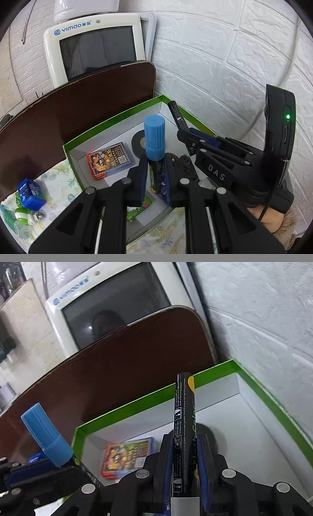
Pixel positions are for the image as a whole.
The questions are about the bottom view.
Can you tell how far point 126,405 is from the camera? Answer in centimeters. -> about 26.6 cm
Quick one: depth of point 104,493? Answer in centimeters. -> about 7.1 cm
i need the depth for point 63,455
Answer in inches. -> about 3.9 in
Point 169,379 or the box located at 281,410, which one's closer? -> the box located at 281,410
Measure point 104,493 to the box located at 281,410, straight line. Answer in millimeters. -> about 166 mm
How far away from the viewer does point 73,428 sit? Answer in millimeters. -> about 297 mm
